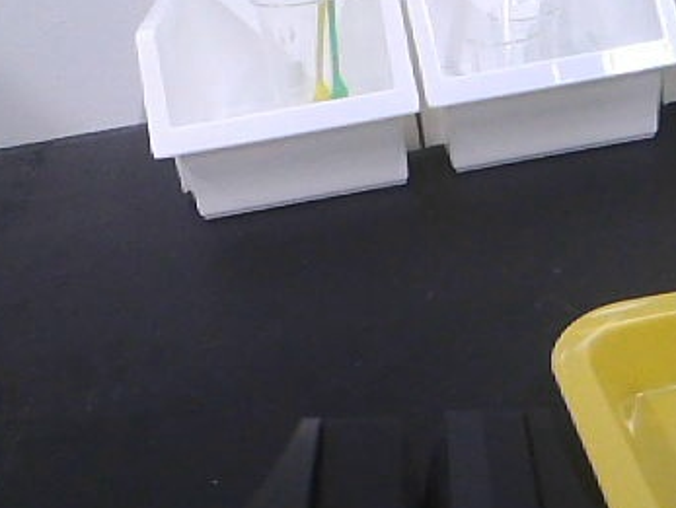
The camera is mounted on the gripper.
Operator: Report the point-to-point distance between the spot at (x=100, y=115) and the spot at (x=117, y=431). (Unit: meters)
Robot: 0.410 metres
Operator: Report the point-to-point distance between the spot at (x=189, y=96) and the spot at (x=445, y=300). (Unit: meters)
Robot: 0.233 metres
Operator: Report the point-to-point distance between the spot at (x=332, y=106) and the spot at (x=0, y=300). (Unit: meters)
Robot: 0.212 metres
Operator: Tell me how far into the scene the spot at (x=332, y=106) sits, measured from the camera. (Unit: meters)
Robot: 0.545 metres
Operator: Could you check if the spot at (x=0, y=300) is closer to the camera than 0.9 metres?
Robot: yes
Operator: Depth reading at the spot at (x=445, y=300)? (Unit: meters)
Robot: 0.463 metres
